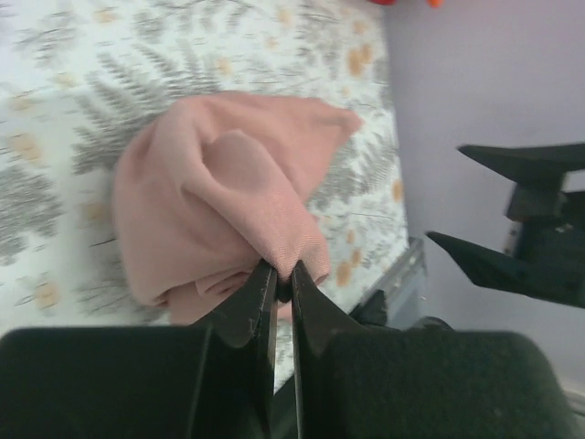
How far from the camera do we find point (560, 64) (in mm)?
497

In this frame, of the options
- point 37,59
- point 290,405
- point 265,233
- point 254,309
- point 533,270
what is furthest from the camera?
point 290,405

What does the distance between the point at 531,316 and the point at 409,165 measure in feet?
1.21

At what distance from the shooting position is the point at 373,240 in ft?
1.93

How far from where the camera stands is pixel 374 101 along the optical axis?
22.26 inches

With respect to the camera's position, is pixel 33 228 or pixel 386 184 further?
pixel 386 184

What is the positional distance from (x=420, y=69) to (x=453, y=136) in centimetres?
12.7

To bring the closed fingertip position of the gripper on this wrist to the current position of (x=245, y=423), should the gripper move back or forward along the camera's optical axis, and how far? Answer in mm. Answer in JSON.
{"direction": "back", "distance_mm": 79}

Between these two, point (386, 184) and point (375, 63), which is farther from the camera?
point (386, 184)

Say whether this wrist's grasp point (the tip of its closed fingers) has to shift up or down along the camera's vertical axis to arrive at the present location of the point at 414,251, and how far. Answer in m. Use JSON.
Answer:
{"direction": "down", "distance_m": 0.041}

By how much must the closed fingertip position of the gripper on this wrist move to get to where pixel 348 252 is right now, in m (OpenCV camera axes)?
(0.095, 0.026, 0.379)

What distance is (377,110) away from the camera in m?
0.57

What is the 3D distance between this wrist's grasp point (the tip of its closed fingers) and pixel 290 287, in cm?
1.3

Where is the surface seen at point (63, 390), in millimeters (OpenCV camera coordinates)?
(-18, 14, 29)

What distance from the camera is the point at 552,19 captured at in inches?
19.04

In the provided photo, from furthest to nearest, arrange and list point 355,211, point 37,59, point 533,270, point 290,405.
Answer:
1. point 355,211
2. point 290,405
3. point 533,270
4. point 37,59

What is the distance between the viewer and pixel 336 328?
0.08 m

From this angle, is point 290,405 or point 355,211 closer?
point 290,405

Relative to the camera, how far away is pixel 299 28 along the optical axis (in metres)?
0.42

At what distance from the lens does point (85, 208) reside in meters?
0.25

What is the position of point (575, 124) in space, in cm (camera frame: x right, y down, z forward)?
(42.0, -14.2, 51.3)

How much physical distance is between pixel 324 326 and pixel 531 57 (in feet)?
2.02

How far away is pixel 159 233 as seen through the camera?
20.0 cm

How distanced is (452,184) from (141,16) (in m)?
0.57

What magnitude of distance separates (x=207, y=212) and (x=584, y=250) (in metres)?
0.30

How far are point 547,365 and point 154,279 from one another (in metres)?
0.21

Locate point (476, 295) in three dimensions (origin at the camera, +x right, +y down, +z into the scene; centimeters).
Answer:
(38.7, 14.7, 71.9)
